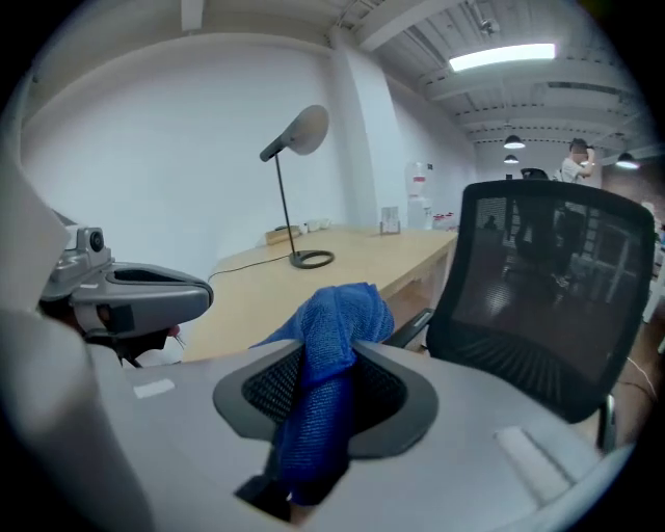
Along the viewing direction, how far away is the point at column 354, row 198?
[1] 148.0 cm [2] 73.5 cm
1
The point at column 246, row 334 and the point at column 223, row 200: how much farther off is the second one?
[1] 206.6 cm [2] 66.1 cm [3] 116.9 cm [4] 37.4 cm
2
how far away is the point at column 453, row 154 from the camera in this shot
[1] 170.1 cm [2] 254.6 cm
2
What's the distance to the point at column 194, row 223 from the camera position?
[1] 43.4 cm [2] 21.9 cm [3] 85.8 cm [4] 11.1 cm
3
